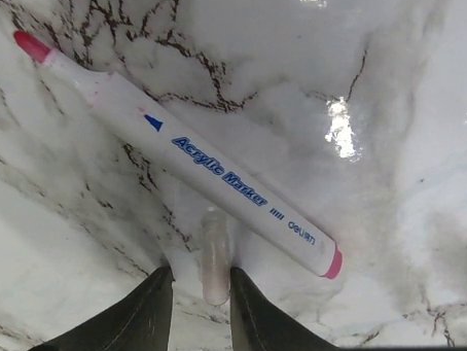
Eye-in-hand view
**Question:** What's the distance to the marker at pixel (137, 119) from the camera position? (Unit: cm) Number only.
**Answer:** 9.5

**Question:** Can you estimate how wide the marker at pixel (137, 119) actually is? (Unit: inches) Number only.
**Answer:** 0.5

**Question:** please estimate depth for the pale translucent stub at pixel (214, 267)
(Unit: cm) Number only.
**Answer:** 14.7

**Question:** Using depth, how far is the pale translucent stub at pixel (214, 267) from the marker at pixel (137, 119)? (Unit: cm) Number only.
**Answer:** 6.8

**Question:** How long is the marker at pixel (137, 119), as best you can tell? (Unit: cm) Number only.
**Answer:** 11.1

